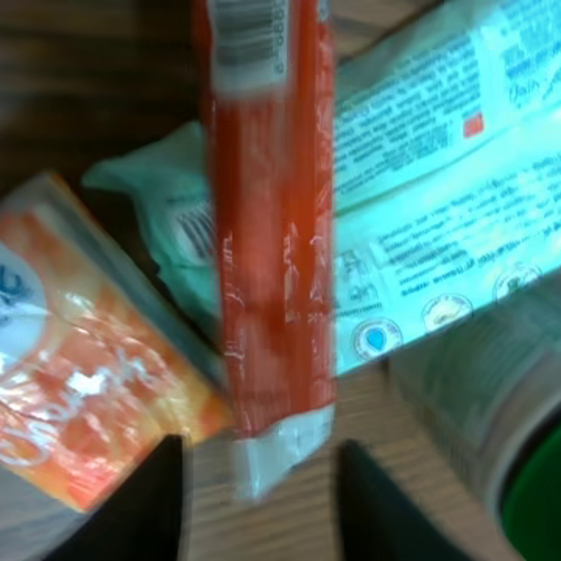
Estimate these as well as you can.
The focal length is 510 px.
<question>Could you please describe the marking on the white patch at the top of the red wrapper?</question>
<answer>It has a barcode made of dark parallel lines, with digits beside it.</answer>
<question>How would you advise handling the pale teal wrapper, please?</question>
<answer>Pinch it gently so that the thin packaging doesn't tear and anything inside isn't crushed.</answer>
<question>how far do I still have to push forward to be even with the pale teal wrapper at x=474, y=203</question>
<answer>~0.046 m</answer>
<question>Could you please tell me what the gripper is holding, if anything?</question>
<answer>Nothing; its fingers look open</answer>
